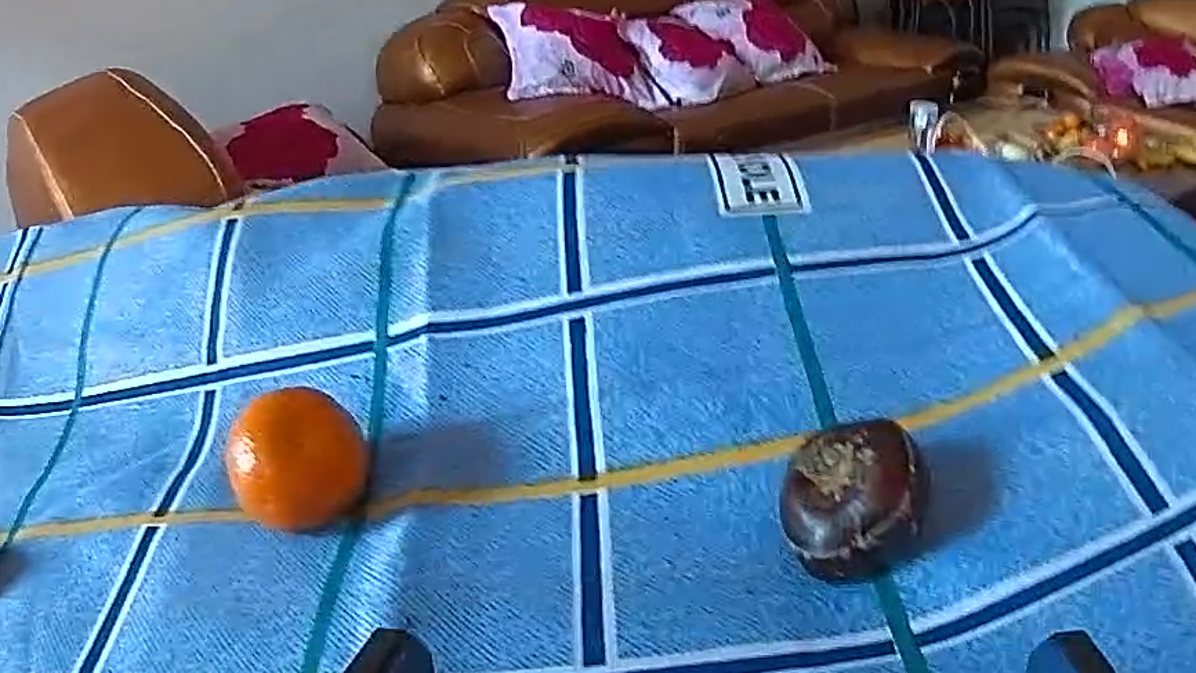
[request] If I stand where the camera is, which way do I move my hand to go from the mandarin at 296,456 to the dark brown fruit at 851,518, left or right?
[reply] right
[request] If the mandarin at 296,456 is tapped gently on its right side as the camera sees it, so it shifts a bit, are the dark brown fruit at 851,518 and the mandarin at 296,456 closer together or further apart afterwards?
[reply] further apart
